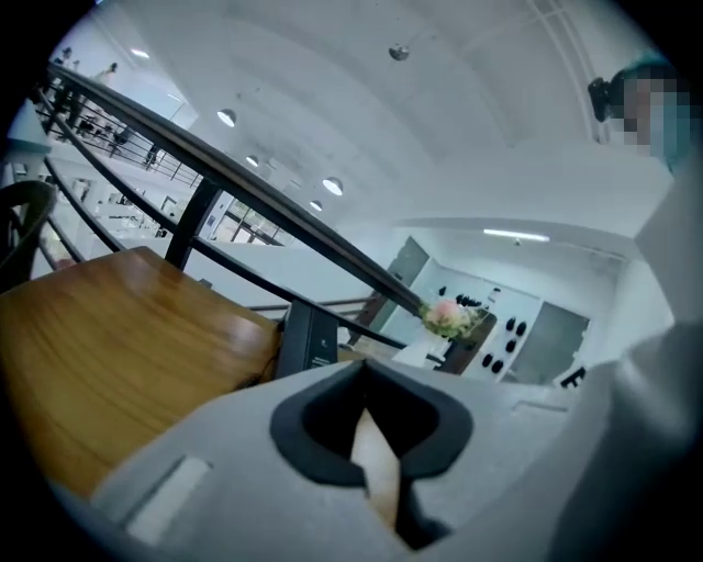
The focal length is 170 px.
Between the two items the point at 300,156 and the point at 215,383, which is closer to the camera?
the point at 215,383

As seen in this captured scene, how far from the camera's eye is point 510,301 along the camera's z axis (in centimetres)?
291.9

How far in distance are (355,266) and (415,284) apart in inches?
175.50

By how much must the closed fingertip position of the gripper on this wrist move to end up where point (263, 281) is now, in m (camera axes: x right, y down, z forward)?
(-0.338, -0.049, 0.434)

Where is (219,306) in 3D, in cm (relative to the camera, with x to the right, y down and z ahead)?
(-36.5, 7.1, 36.7)

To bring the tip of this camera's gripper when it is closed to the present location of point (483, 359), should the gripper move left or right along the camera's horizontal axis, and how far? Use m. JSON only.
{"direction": "right", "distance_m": 2.613}

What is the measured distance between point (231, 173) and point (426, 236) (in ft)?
15.281

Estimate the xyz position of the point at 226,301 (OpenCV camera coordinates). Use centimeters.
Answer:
(-37.3, 6.1, 40.7)

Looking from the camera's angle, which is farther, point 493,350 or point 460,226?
point 493,350

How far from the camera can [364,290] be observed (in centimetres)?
281.8

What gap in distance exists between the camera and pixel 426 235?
4309mm

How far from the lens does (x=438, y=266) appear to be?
490.1cm

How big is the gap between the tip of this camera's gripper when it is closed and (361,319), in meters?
2.849

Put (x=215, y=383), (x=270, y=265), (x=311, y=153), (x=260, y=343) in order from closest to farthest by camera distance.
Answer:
(x=215, y=383) → (x=260, y=343) → (x=270, y=265) → (x=311, y=153)

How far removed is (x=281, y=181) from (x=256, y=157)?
4.546ft

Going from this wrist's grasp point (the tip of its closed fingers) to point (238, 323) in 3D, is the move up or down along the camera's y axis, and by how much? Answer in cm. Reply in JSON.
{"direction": "down", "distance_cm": 6.0}

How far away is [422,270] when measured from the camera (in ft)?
15.664

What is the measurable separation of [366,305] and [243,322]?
2.570 metres

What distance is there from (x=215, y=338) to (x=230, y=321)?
8.4 cm

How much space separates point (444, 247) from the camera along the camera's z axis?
14.722 ft

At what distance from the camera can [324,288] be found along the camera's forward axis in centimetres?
236.4

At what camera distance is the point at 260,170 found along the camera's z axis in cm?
536.3

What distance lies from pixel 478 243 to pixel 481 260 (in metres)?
0.486

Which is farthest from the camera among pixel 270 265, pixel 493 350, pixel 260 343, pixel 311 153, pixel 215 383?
pixel 311 153

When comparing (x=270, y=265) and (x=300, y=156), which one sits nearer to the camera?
(x=270, y=265)

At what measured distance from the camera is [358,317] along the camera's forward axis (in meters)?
2.905

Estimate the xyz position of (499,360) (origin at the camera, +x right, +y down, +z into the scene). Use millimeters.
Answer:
(2843, 1602, 2494)
